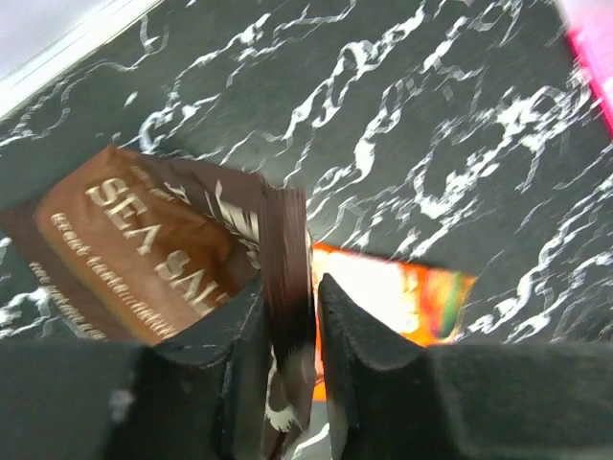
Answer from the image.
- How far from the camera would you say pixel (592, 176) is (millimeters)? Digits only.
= 378
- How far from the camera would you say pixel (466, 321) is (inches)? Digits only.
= 14.2
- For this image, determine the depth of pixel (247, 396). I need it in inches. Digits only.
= 3.5
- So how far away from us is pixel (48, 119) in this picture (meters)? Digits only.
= 0.248
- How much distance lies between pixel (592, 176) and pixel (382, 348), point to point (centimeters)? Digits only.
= 42.2
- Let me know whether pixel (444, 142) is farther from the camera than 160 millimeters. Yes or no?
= yes
